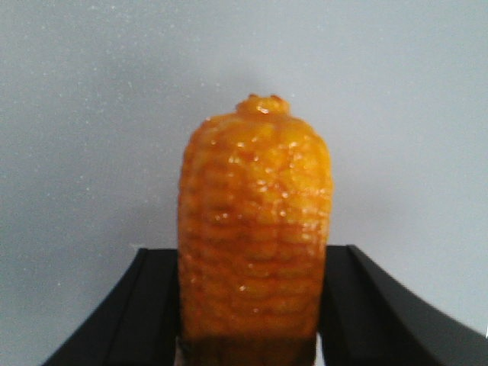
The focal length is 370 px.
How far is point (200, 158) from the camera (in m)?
0.09
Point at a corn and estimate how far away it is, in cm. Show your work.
Location: (255, 198)
Edge pixels: (178, 228), (328, 232)
Size in pixels = √((328 - 178)² + (232 - 228)²) = 150 px
Real size ≈ 3.7 cm
Depth = focal length × real size / size in pixels = 370 × 3.7 / 150 = 9.1 cm
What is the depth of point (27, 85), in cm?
12.8
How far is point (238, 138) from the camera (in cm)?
8.6
